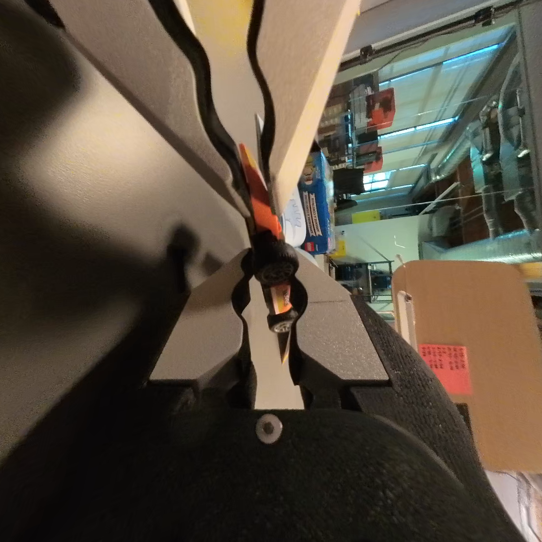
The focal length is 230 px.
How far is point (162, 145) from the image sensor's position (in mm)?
109

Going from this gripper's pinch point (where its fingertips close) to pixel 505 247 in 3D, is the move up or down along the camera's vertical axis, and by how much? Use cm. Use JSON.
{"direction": "up", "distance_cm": 32.4}

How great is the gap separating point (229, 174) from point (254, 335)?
0.147 metres

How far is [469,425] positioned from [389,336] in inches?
18.56

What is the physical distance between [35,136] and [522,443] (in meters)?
0.636

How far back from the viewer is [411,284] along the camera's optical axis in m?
0.428

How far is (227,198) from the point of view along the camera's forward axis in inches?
3.31

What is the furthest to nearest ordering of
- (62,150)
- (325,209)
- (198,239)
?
(325,209) → (198,239) → (62,150)

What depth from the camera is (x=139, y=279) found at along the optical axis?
9.4 cm

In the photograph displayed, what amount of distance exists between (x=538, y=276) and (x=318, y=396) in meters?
4.627

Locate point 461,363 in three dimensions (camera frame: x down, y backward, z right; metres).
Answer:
(0.159, -0.394, 0.330)

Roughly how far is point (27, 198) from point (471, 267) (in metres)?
0.575

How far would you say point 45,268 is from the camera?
0.216ft

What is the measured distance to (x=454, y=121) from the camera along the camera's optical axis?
4.471 metres

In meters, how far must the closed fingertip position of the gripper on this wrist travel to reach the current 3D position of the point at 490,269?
0.492

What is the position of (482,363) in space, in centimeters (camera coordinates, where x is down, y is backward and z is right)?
(15.9, -39.1, 36.4)

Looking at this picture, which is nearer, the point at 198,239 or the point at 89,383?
the point at 89,383

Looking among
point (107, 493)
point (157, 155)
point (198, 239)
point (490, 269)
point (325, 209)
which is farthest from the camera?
point (490, 269)

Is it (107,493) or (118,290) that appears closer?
(107,493)

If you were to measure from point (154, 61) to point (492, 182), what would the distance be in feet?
16.257

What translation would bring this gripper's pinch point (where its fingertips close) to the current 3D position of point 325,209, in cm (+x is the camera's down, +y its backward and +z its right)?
(-8.4, -20.8, 8.8)

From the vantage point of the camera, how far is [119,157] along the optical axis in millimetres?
89

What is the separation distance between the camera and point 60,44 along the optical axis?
0.238 feet

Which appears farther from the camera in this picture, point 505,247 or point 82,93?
point 505,247

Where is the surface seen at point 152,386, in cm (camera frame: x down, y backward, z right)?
(3.2, -6.3, -3.3)

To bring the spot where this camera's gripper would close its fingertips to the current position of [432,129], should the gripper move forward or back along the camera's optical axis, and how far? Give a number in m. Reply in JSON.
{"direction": "forward", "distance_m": 4.581}

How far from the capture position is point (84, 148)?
77mm
